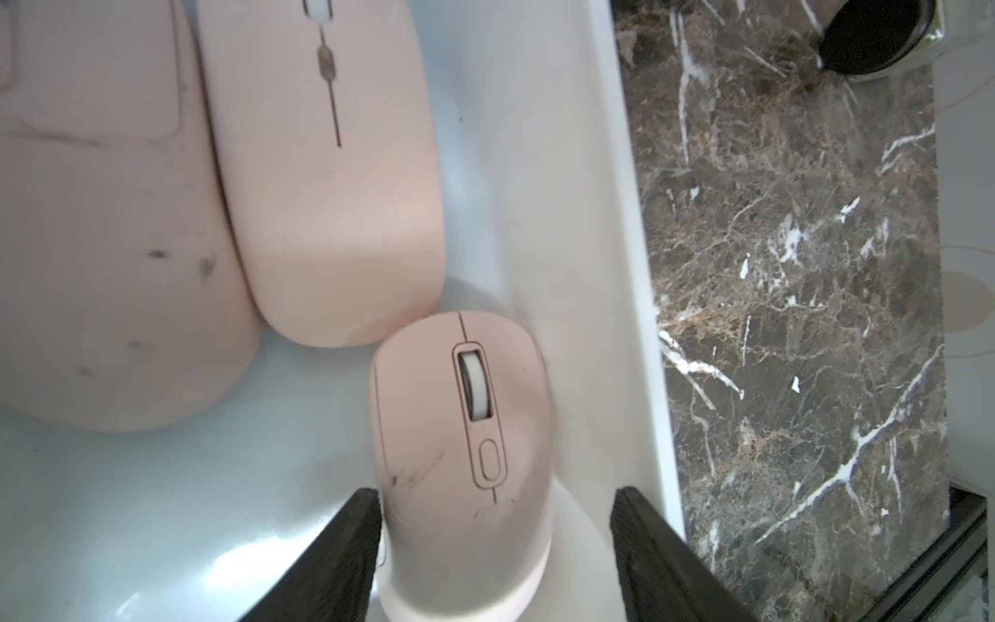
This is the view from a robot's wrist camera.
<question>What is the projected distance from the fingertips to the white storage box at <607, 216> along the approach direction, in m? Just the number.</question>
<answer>0.023</answer>
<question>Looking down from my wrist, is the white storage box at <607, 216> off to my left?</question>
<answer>no</answer>
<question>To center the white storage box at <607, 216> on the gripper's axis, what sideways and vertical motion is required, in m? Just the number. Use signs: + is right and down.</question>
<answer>[0.028, -0.069]</answer>
